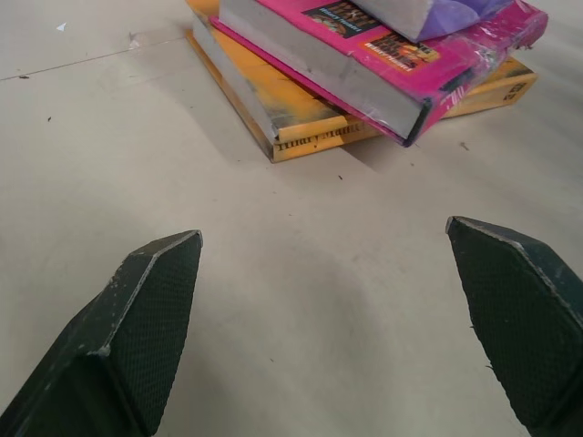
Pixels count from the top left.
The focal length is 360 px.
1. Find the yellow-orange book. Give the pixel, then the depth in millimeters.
(x=272, y=104), 189 mm
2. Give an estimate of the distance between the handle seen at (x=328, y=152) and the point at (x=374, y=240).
No handle in this image.
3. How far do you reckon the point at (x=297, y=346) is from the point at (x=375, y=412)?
About 35 mm.
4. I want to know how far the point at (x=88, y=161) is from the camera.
About 172 mm.
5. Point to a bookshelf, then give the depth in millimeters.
Bookshelf not visible.
